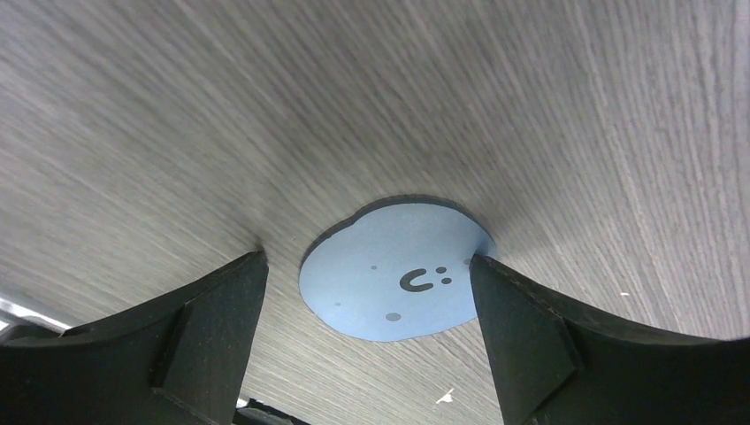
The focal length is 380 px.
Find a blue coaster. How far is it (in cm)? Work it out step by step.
Position in the image: (398, 281)
Opposite edges: (299, 288), (496, 250)
Size in the image = sqrt((496 - 299)^2 + (288 - 250)^2) = 201 px
Physical size: about 8.1 cm
Depth = focal length * physical size / size in the image = 380 * 8.1 / 201 = 15.3 cm
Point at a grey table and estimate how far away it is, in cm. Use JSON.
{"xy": [531, 106], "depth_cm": 10.9}
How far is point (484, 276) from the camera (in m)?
0.130
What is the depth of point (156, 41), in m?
0.097
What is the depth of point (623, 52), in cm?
9.9
